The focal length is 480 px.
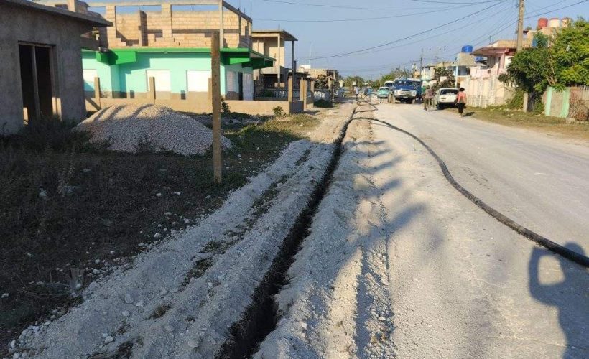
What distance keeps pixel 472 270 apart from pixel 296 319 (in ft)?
7.38

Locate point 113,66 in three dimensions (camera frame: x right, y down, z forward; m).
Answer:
(-11.21, -6.99, 29.44)

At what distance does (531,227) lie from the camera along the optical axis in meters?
6.52

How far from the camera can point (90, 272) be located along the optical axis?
484cm

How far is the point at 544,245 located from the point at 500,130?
1691 cm

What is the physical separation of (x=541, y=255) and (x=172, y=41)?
28817 millimetres

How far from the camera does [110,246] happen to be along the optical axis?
17.9 feet

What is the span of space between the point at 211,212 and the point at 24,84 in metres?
12.2

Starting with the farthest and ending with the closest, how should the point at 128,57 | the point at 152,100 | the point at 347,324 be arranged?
1. the point at 128,57
2. the point at 152,100
3. the point at 347,324

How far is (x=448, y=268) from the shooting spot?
16.9ft

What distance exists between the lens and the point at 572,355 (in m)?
3.54

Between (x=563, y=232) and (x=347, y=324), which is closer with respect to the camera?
(x=347, y=324)

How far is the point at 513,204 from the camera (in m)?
7.75

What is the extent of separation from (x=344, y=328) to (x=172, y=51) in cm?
2681

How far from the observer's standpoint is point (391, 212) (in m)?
7.32

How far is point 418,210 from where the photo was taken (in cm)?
742

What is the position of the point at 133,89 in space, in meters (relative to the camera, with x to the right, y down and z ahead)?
(-10.08, -5.63, 29.77)

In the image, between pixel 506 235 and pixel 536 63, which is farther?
pixel 536 63

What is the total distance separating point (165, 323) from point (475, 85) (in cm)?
4713

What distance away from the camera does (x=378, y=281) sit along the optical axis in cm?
480

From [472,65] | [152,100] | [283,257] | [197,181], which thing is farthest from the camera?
[472,65]

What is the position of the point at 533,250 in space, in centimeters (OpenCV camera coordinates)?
(287, 86, 572)

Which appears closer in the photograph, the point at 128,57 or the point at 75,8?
the point at 75,8
